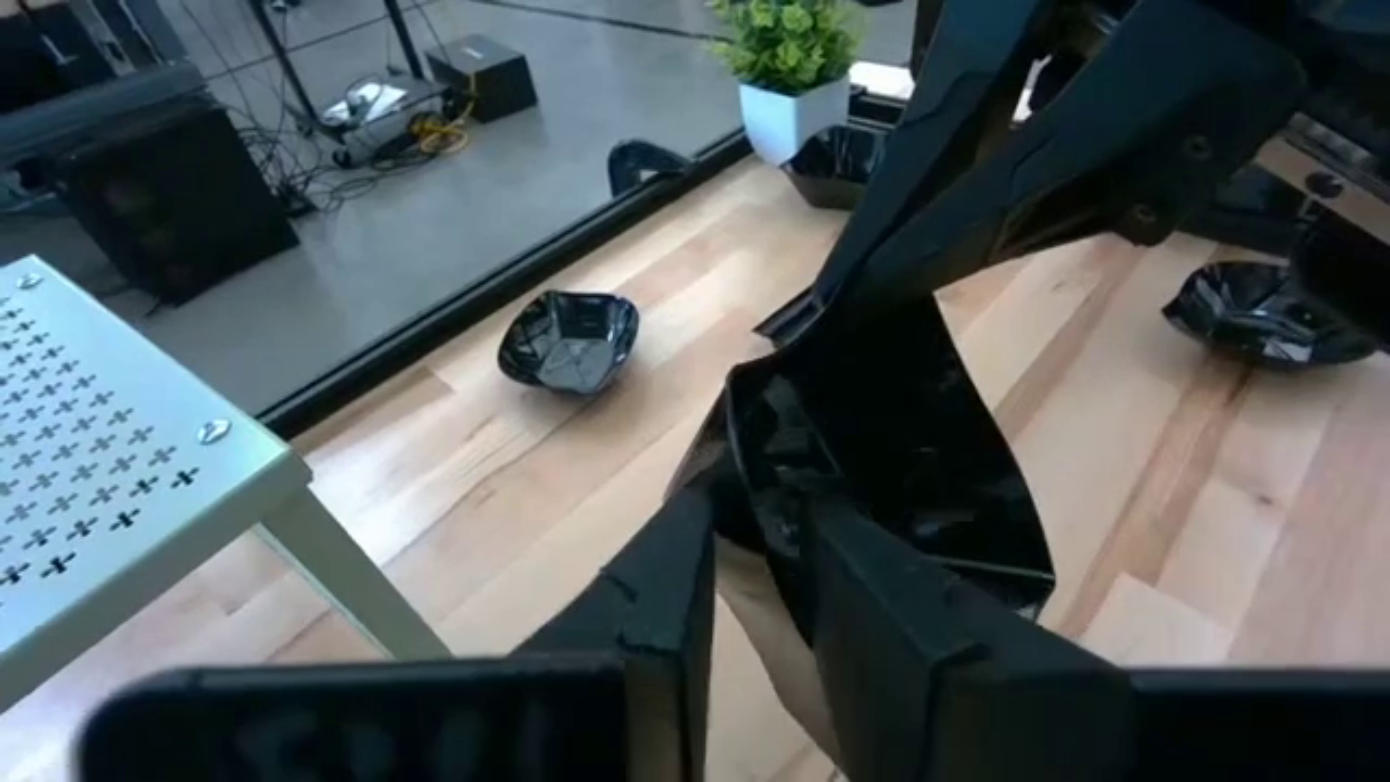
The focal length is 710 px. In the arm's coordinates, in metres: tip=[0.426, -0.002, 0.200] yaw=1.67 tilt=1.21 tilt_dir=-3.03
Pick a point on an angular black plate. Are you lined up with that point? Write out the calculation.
Angular black plate: at (572, 335)
Going straight down, the gripper lands at: (766, 520)
Gap right in the picture ≈ -0.099 m
Gap up in the picture ≈ 0.293 m
Picture right, in the arm's axes = (cos(yaw), sin(yaw)) = (cos(1.67), sin(1.67)) = (-0.099, 0.995)
Picture up, in the arm's axes = (-sin(yaw), cos(yaw)) = (-0.995, -0.099)
Move = gap right × picture right + gap up × picture up = -0.099 × (-0.099, 0.995) + 0.293 × (-0.995, -0.099) = (-0.282, -0.128) m
New position = tip + move = (0.426, -0.002) + (-0.282, -0.128) = (0.144, -0.130) m
Length of the move = √((-0.282)² + (-0.128)²) = 0.310 m
Lined up (within 0.02 m)? 0.310 ≥ 0.02, so no
